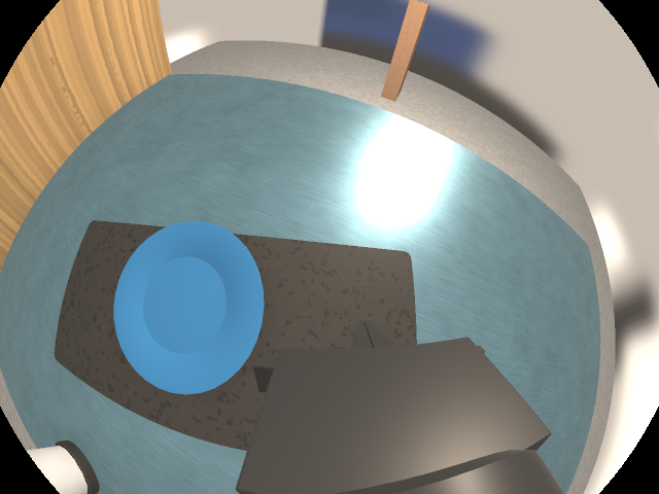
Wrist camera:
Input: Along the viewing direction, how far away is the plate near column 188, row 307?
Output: 7.9 inches
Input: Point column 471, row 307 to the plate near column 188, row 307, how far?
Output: 13.0 inches
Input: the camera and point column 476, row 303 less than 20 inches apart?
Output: Yes
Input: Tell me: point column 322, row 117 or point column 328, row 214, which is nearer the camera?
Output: Point column 328, row 214
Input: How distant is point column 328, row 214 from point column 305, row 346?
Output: 6.1 inches
